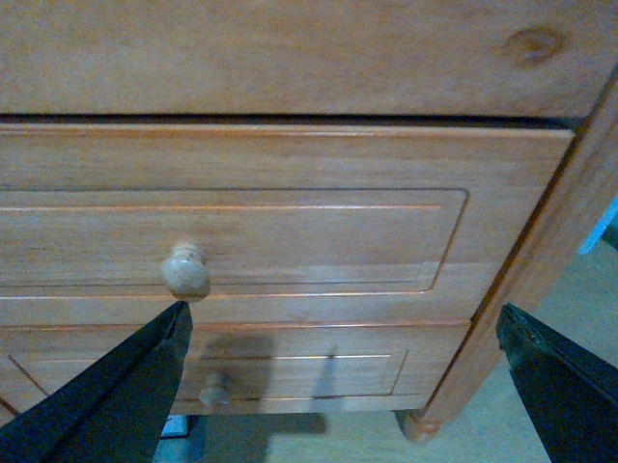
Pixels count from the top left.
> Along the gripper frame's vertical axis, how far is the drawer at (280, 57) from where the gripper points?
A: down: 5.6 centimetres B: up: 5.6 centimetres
B
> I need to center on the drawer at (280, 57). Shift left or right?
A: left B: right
A
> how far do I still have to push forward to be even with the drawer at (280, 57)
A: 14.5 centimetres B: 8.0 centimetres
B
